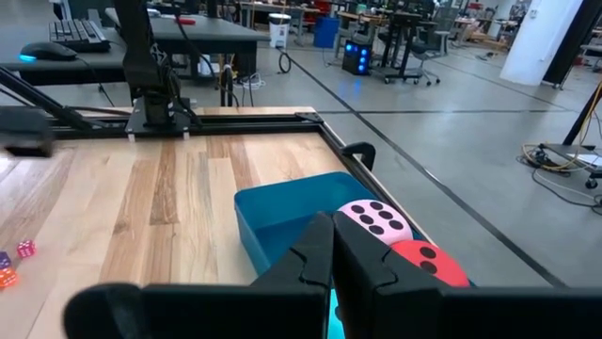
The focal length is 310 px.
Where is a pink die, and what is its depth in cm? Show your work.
Pixel: (371, 213)
Edges: (355, 201), (407, 239)
Size in the image = √((407 − 355)² + (239 − 201)²) = 64 px
Real size ≈ 7.7 cm
Depth = focal length × real size ÷ size in the image = 310 × 7.7 ÷ 64 = 37.3 cm
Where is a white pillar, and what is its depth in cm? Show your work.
Pixel: (550, 14)
Edges: (520, 28), (558, 47)
Size in the image = √((558 − 520)² + (47 − 28)²) = 42 px
Real size ≈ 61.3 cm
Depth = focal length × real size ÷ size in the image = 310 × 61.3 ÷ 42 = 452.5 cm
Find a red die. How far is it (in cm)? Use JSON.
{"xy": [420, 252], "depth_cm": 32.1}
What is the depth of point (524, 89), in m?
5.05
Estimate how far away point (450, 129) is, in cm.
319.8
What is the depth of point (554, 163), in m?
2.67
